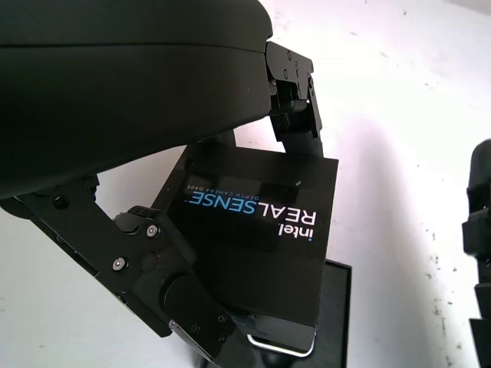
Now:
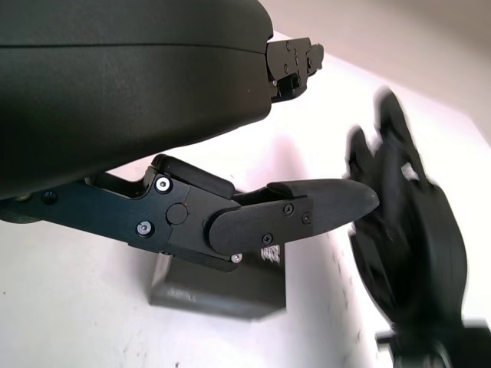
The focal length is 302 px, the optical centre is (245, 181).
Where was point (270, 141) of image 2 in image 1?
[354, 151]
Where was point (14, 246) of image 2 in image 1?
[50, 288]
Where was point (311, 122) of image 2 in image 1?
[412, 121]
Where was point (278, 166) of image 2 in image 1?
[363, 187]
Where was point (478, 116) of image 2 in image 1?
out of view
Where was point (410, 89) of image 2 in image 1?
out of view
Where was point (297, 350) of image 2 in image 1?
out of view
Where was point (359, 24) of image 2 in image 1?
out of view
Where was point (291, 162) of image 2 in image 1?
[380, 181]
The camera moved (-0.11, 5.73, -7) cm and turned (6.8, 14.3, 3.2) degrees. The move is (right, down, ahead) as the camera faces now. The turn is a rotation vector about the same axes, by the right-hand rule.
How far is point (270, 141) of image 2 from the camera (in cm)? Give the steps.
Same point in image 1: (354, 151)
Lens distortion: small
Corrected for the turn = (354, 151) rotated by (-6.8, -14.3, -3.2) degrees = (273, 184)
Disparity in y = 184 - 141 = 43 px
Pixels from centre = 184 - 181 = 3 px
Depth = (focal length * move down - pixels from centre * move ahead) / disparity = (302 * 5.73 - 3 * (-7)) / 43 = (1730.46 - (-21)) / 43 = 1751.46 / 43 = 40.7 cm
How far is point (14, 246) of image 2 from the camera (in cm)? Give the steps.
Same point in image 1: (50, 288)
Lens distortion: small
Corrected for the turn = (50, 288) rotated by (-6.8, -14.3, -3.2) degrees = (-89, 380)
Disparity in y = 380 - 246 = 134 px
Pixels from centre = 380 - 181 = 199 px
Depth = (focal length * move down - pixels from centre * move ahead) / disparity = (302 * 5.73 - 199 * (-7)) / 134 = (1730.46 - (-1393)) / 134 = 3123.46 / 134 = 23.3 cm
